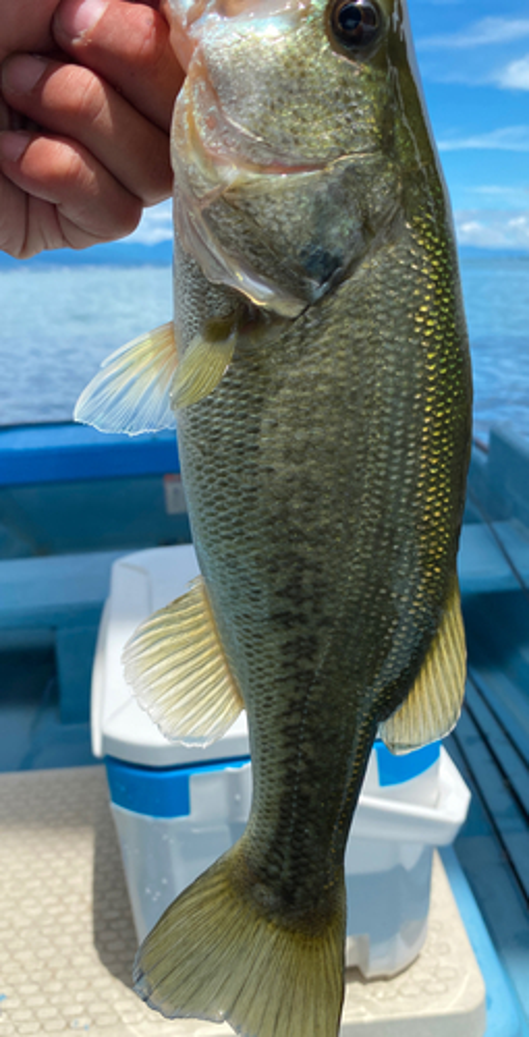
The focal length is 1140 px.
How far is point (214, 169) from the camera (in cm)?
58.7
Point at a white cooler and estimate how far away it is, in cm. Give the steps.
Position in the image: (216, 795)
Edges: (92, 683), (428, 907)
Apparent span = sqrt((428 - 92)**2 + (907 - 683)**2) = 404 px
Real span ~ 36.7 cm
Depth = focal length * real span / apparent span = 1140 * 36.7 / 404 = 103.6 cm
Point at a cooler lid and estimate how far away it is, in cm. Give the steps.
Position in the image: (108, 681)
Edges: (137, 552), (150, 766)
Apparent span = sqrt((150 - 137)**2 + (766 - 552)**2) = 214 px
Real span ~ 20.7 cm
Depth = focal length * real span / apparent span = 1140 * 20.7 / 214 = 110.3 cm
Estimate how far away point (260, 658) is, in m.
0.632
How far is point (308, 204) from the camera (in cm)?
59.0
